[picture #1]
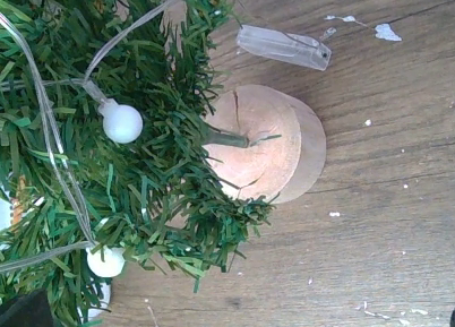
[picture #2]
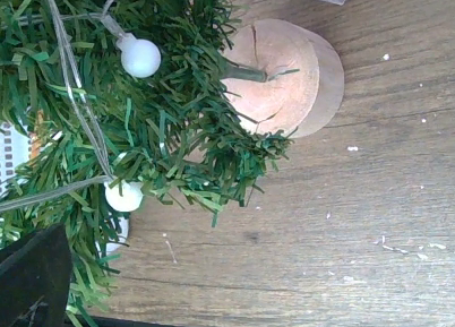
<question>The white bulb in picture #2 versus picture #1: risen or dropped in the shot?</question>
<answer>Risen</answer>
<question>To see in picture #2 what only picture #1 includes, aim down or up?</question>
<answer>Up</answer>
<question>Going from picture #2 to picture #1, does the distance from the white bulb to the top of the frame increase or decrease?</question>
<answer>Increase</answer>
